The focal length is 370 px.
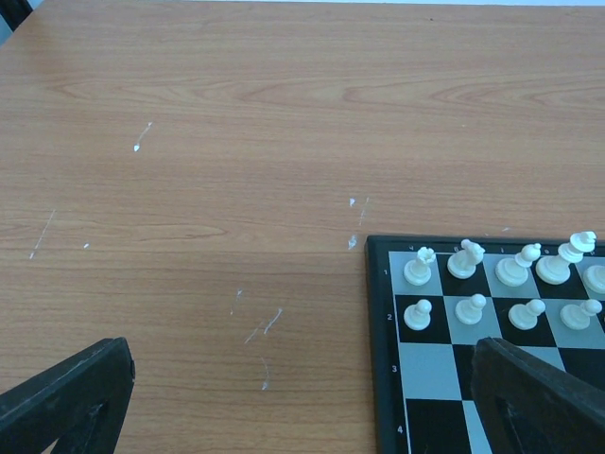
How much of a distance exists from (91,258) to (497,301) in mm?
289

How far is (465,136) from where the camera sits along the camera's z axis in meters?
0.346

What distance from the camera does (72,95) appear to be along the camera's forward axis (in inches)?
15.31

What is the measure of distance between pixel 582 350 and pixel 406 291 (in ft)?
0.352

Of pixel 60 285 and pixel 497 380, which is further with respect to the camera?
pixel 60 285

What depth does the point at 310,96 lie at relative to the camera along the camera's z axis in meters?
0.382

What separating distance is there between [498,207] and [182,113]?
305mm

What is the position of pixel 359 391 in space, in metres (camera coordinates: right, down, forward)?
(0.037, 0.099, 0.224)

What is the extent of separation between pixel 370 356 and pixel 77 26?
1.733 ft

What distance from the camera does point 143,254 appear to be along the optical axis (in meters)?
0.279

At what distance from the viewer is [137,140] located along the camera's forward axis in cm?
34.8

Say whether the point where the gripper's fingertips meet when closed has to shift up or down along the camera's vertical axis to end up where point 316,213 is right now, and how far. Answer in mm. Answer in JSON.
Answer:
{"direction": "up", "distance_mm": 47}

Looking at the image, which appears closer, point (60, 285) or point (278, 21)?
point (60, 285)

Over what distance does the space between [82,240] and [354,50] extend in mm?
349

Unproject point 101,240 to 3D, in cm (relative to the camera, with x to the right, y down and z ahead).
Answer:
(-15.4, 0.9, 28.6)

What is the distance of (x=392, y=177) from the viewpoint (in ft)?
1.047

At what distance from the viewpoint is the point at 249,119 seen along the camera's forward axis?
0.363 m

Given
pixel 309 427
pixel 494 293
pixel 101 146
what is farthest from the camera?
pixel 101 146

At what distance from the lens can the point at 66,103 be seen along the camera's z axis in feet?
1.249

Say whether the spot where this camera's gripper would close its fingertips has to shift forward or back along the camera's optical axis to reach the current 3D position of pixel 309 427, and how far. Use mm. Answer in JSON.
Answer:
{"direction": "forward", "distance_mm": 118}

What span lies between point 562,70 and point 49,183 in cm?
53.3

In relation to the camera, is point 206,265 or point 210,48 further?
point 210,48

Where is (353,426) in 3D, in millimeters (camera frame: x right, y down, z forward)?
(31, 114, 213)

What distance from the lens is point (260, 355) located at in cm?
23.6

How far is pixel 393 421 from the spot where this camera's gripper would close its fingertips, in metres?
0.136

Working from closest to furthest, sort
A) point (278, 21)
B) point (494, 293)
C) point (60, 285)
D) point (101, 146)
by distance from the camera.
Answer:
point (494, 293) < point (60, 285) < point (101, 146) < point (278, 21)

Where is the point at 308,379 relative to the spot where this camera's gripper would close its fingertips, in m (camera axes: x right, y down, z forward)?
(0.005, 0.059, 0.133)
